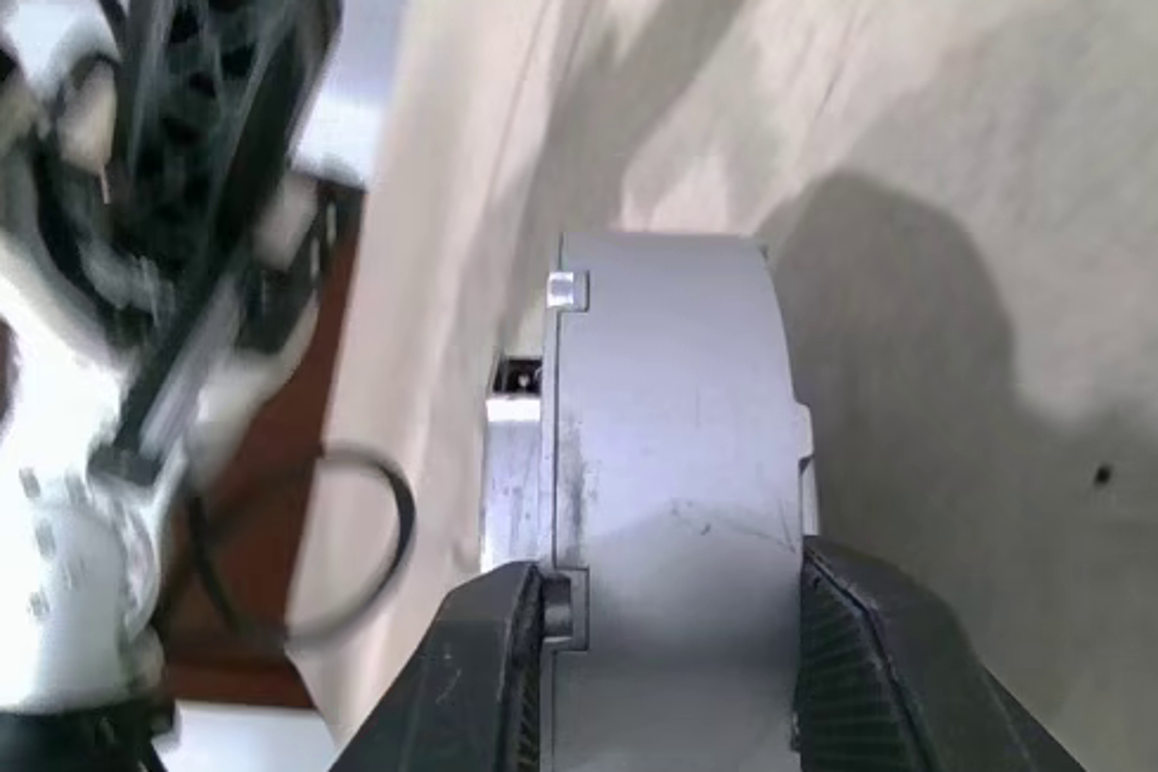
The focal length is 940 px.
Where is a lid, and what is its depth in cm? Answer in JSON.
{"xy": [671, 524], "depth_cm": 9.2}
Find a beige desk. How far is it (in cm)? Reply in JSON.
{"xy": [1109, 214], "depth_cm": 10.4}
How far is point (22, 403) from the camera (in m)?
0.222
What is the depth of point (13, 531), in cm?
22.7
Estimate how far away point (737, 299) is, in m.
0.107
